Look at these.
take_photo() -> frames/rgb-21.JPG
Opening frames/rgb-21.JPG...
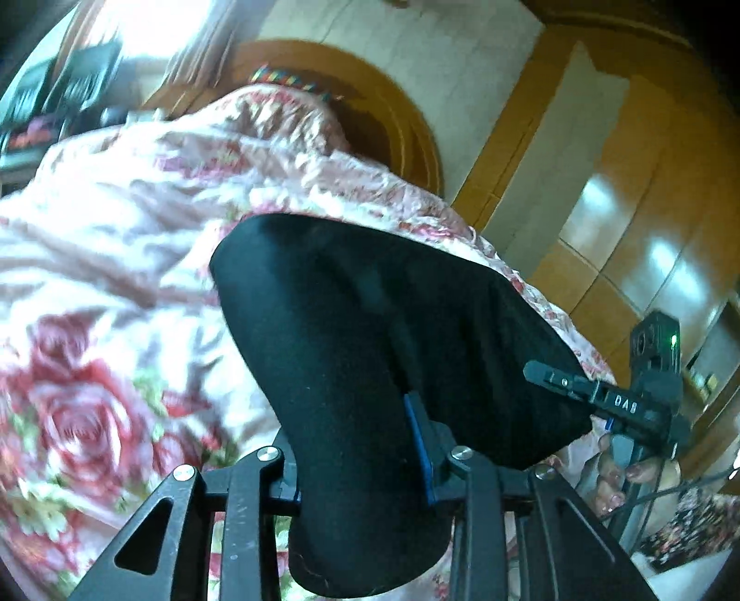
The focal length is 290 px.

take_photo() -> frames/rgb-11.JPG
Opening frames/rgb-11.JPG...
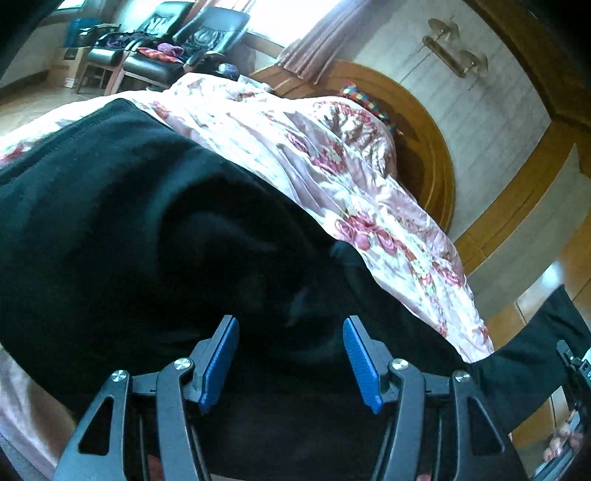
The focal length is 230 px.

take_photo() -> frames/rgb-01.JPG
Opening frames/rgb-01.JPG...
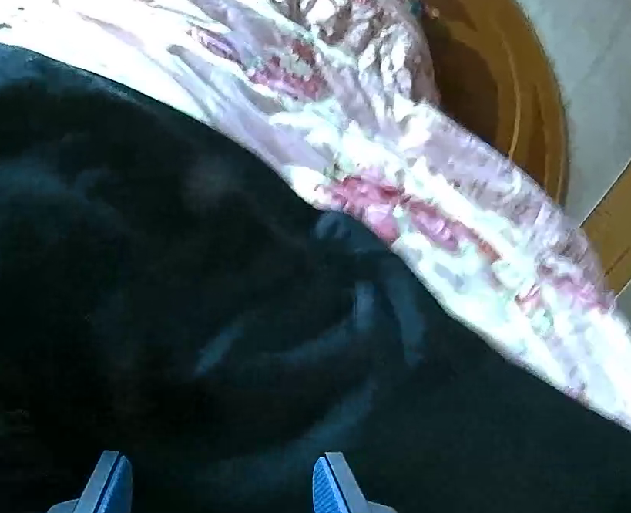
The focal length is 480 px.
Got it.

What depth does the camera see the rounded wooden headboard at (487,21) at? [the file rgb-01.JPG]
Estimated at 166.9 centimetres.
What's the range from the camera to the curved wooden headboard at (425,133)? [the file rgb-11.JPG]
The curved wooden headboard at (425,133) sits about 141.8 centimetres away.
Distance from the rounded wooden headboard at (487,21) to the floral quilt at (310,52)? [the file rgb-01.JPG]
Estimated: 141.9 centimetres.
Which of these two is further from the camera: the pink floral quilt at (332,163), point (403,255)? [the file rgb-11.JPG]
That's the pink floral quilt at (332,163).
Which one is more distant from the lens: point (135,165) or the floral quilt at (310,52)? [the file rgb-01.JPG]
It's the floral quilt at (310,52).
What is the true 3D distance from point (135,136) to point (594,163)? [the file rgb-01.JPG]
The distance is about 241.1 centimetres.
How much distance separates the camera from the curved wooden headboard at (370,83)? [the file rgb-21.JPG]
I'd say 134.2 centimetres.
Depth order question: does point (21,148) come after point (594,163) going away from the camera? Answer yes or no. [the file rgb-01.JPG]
No.
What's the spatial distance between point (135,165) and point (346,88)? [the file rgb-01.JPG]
They're about 57.5 centimetres apart.
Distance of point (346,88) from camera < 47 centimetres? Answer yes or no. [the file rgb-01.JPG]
No.
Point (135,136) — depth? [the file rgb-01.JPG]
I'd say 14.4 centimetres.
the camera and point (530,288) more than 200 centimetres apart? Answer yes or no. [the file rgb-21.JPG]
No.
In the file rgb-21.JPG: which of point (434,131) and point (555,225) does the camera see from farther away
Point (434,131) sits farther back.
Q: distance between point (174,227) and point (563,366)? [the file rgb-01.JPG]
roughly 43.7 centimetres
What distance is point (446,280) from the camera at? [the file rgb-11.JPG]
Around 55.5 centimetres.
